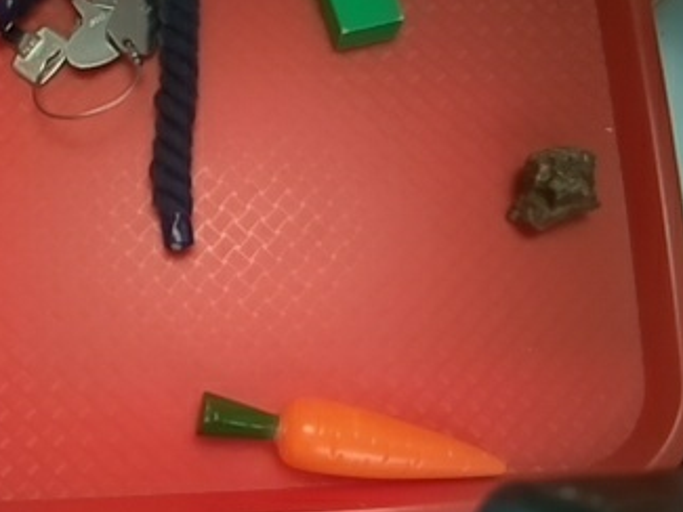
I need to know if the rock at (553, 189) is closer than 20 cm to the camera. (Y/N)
N
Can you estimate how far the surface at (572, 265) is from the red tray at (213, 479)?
about 18.4 cm
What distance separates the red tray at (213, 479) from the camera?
about 27.7 cm
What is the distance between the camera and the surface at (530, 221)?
about 32.1 cm
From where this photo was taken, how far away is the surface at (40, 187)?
about 29.0 cm
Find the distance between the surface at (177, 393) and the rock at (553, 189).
about 18.4 cm
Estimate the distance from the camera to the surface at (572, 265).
about 32.7 cm
